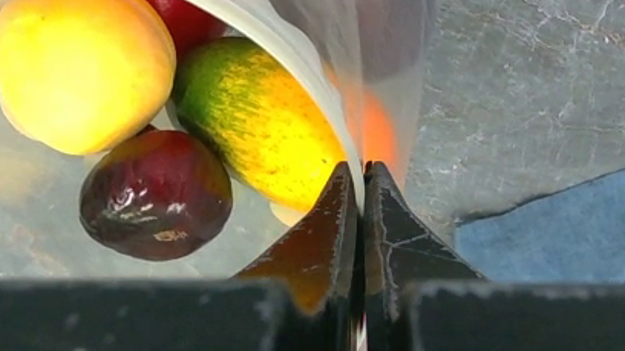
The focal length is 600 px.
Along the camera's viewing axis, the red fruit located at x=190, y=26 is 222 millimetres out.
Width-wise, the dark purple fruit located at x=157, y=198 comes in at 48 millimetres.
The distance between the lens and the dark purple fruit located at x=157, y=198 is 199 millimetres.
